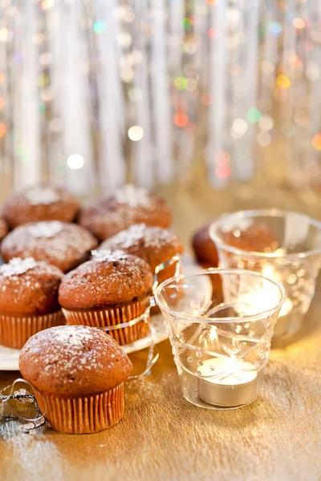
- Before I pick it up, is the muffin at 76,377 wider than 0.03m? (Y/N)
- Y
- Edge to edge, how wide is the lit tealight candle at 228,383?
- About 0.038m across.
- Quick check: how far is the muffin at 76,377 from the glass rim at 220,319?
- Straight line: 0.094m.
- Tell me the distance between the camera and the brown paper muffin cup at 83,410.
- 0.619m from the camera.
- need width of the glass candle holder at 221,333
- Something like 0.088m.
